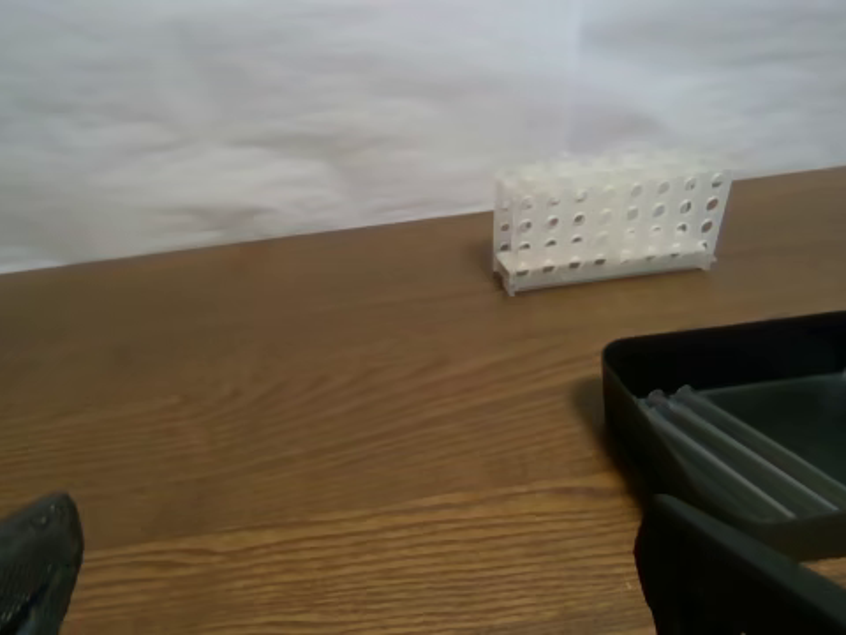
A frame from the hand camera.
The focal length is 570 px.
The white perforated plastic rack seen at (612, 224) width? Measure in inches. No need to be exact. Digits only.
4

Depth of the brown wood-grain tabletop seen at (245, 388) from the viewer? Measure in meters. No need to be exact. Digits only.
0.40

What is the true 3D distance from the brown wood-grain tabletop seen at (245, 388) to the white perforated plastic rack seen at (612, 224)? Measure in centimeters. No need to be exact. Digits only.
31

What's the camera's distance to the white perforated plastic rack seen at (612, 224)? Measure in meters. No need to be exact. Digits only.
0.46

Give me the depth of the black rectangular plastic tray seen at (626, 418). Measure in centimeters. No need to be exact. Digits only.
31

